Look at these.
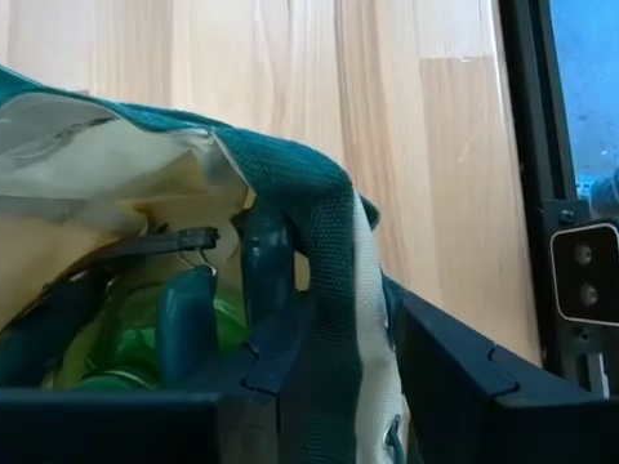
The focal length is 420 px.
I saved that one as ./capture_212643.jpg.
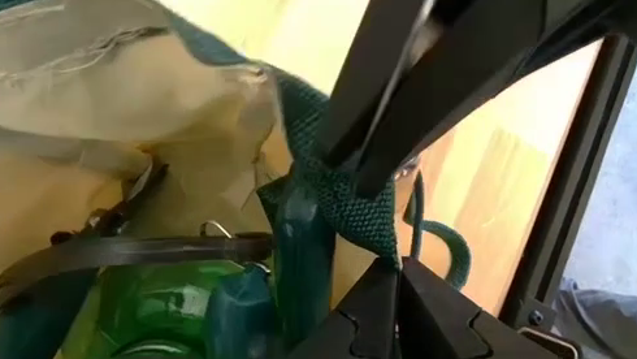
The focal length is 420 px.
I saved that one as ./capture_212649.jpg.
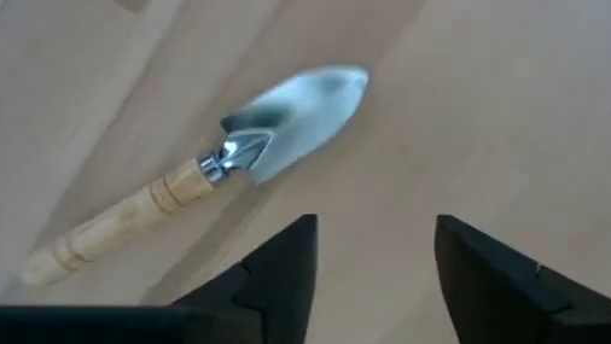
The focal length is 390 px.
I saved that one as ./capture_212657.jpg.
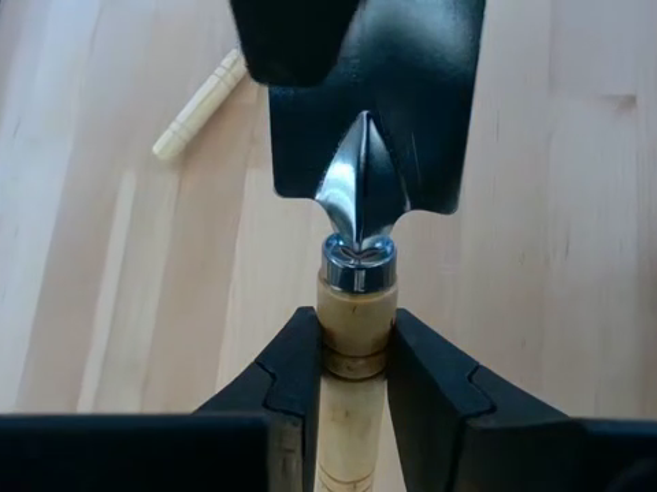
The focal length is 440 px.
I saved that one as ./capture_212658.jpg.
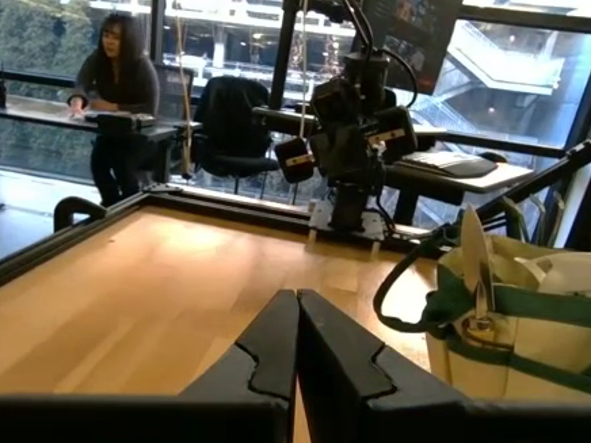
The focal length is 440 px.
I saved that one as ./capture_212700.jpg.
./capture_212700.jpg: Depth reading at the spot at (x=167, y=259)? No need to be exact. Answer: ~590 millimeters.
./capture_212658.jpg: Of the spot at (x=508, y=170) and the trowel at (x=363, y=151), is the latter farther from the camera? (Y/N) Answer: N.
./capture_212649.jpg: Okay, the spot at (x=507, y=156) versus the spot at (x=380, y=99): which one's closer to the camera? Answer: The spot at (x=380, y=99).
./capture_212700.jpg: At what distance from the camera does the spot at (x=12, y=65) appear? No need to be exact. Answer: ~3335 millimeters.
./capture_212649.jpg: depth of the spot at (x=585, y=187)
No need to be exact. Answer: ~261 millimeters.
